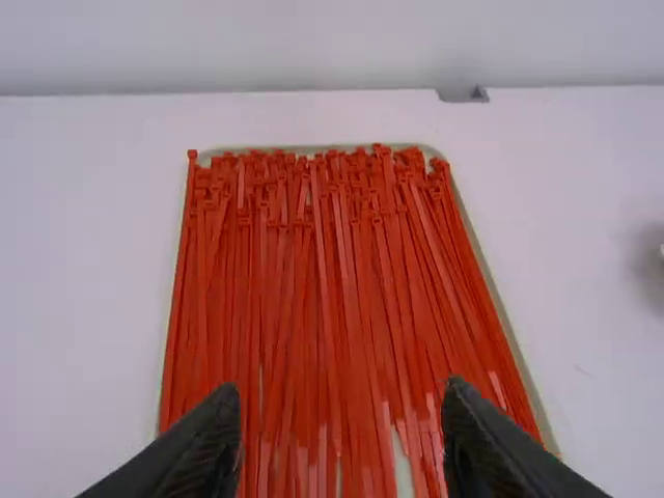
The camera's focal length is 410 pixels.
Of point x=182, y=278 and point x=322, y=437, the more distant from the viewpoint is point x=182, y=278.
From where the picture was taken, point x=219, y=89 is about fifty-one centimetres away.
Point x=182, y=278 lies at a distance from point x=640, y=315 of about thirty-eight centimetres.
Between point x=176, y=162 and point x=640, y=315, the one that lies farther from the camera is point x=176, y=162.
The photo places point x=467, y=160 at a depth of forty-four centimetres.
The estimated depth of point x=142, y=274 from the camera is thirty-three centimetres.
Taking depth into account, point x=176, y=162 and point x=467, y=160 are thirty-one centimetres apart.
